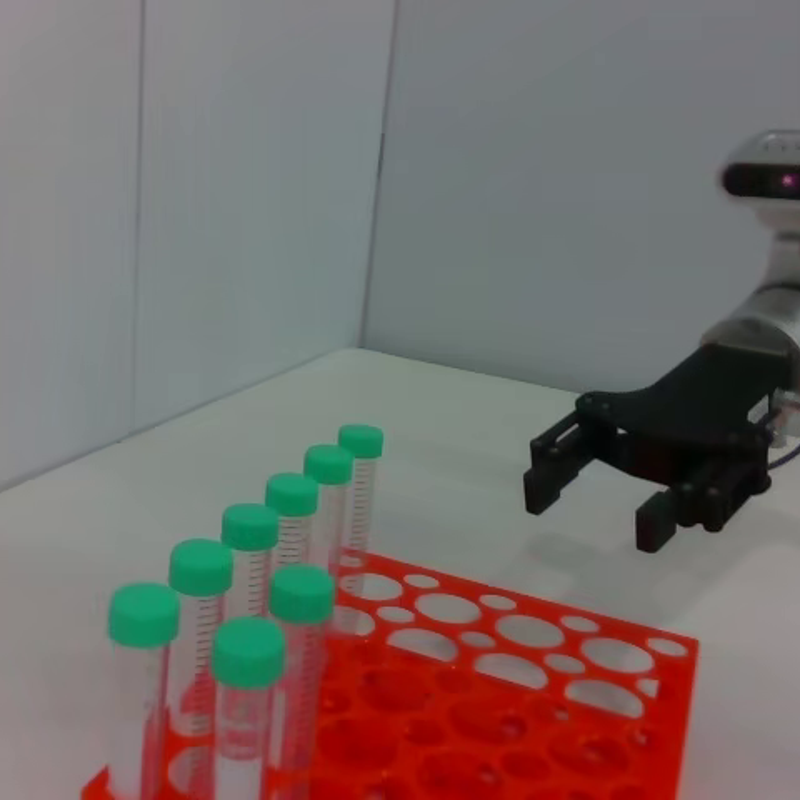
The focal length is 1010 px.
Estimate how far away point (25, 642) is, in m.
0.49
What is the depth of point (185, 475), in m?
0.69
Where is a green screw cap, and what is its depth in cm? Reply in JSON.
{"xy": [249, 645], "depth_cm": 28.8}
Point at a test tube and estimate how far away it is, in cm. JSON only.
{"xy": [145, 609], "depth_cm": 30.1}
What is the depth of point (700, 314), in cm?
90.6
